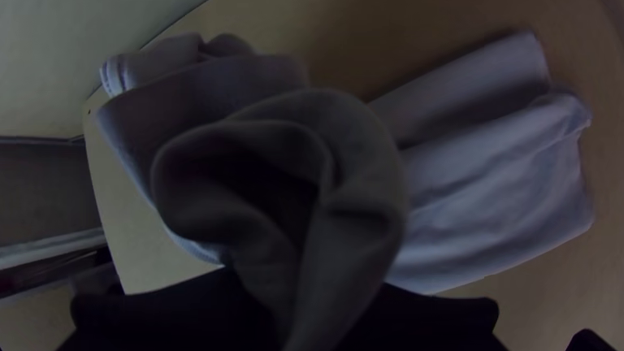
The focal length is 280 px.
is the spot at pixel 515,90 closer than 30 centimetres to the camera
yes
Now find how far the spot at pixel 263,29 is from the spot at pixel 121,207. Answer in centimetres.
30.7
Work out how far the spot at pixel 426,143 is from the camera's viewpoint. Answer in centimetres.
23.2
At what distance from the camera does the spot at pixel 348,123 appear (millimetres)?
84
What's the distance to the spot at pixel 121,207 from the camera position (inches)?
13.1
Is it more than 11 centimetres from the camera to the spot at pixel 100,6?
yes
